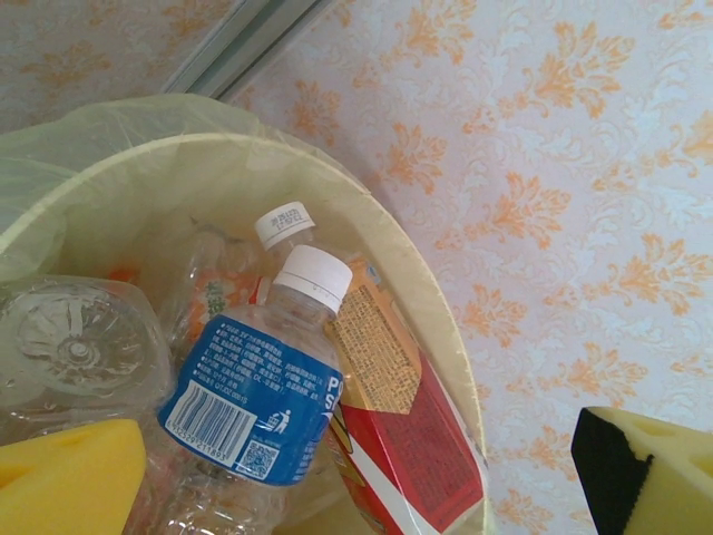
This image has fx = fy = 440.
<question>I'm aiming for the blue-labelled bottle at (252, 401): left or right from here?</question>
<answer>Confirmed: left.</answer>
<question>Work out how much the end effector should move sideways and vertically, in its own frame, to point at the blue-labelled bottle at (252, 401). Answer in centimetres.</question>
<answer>Shift 3.7 centimetres to the left and 3.7 centimetres down.</answer>
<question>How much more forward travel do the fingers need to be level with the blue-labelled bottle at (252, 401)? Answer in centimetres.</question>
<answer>Roughly 4.9 centimetres ahead of the tips.</answer>
